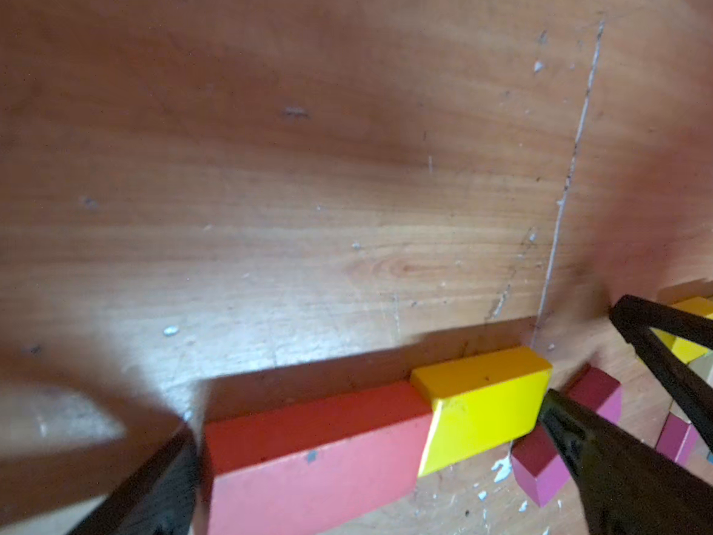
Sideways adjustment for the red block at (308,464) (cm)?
1.9 cm left
